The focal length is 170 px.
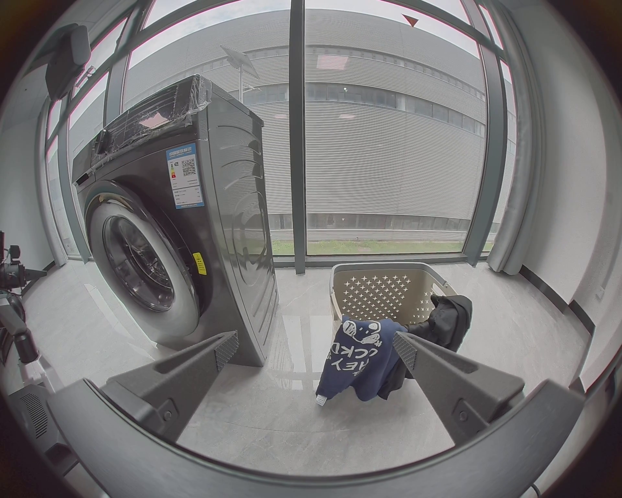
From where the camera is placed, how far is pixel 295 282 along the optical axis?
103.3 centimetres

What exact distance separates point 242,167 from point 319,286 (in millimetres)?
784

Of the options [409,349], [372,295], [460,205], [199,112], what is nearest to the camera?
[409,349]

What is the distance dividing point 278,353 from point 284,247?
0.717 metres

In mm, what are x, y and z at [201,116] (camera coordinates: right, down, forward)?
(-182, -219, 202)

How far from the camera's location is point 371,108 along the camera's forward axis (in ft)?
2.588

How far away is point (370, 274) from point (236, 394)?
640 mm

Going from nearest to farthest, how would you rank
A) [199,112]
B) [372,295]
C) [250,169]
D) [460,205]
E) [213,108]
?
[199,112] < [213,108] < [250,169] < [372,295] < [460,205]

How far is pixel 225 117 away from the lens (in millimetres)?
272

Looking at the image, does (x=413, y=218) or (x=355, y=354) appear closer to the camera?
(x=355, y=354)

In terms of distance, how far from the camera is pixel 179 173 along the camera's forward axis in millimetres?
233

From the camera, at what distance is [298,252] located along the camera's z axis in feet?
3.386

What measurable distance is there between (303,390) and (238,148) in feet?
2.502

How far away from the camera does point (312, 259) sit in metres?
1.183

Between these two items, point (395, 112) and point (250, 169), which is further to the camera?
point (395, 112)

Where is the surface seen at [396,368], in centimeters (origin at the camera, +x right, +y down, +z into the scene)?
(22.5, 31.7, 35.8)

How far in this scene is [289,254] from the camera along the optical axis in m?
1.213

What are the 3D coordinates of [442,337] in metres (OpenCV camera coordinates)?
(0.313, 0.214, 0.313)

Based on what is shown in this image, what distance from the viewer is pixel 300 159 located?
0.792 metres

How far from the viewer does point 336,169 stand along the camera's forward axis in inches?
38.08

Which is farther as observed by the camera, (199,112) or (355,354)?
(355,354)

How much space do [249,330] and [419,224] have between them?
4.197ft

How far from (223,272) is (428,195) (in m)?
1.313
